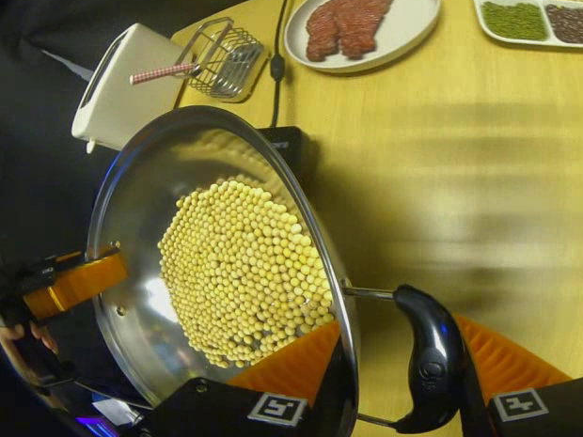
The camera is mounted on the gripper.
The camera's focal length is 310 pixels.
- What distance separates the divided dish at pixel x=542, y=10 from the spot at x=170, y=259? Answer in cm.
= 49.9
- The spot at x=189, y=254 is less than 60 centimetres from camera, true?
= yes
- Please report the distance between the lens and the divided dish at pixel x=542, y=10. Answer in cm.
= 17.1
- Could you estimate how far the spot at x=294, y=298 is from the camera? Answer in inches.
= 7.6
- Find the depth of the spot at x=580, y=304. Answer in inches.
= 6.3
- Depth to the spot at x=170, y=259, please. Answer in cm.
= 27.2
